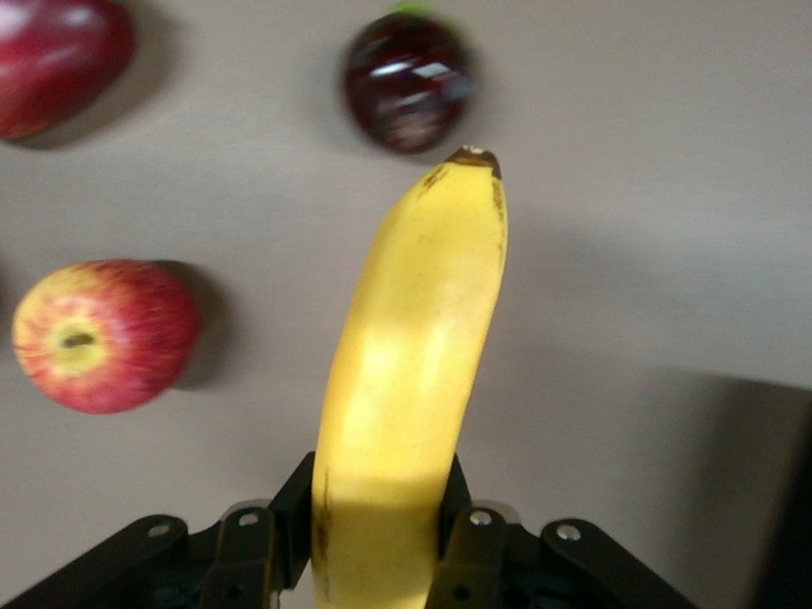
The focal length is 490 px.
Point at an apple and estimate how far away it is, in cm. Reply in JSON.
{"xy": [105, 335], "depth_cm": 21.3}
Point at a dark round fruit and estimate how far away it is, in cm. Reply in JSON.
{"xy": [409, 81], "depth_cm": 20.7}
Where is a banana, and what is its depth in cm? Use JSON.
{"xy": [414, 379], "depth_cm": 11.9}
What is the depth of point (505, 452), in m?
0.287
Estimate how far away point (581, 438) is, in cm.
28.3
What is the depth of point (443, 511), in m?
0.128
